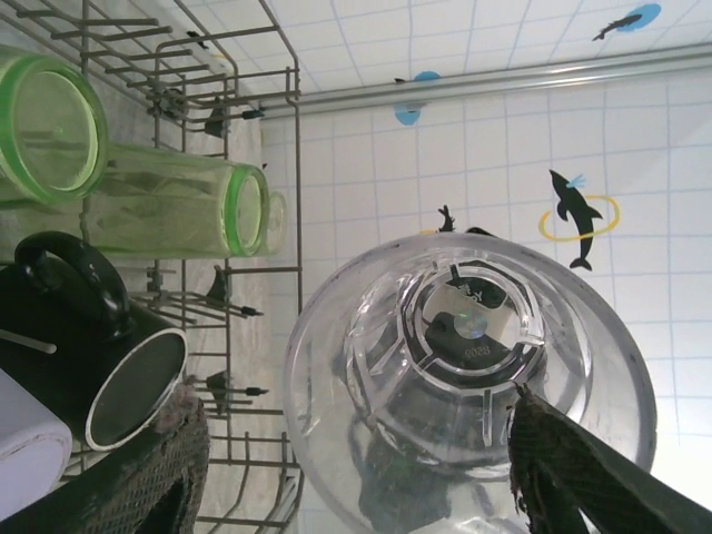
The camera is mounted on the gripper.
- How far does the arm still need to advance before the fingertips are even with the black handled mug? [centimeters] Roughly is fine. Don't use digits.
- eleven centimetres
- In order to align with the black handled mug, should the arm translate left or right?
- left
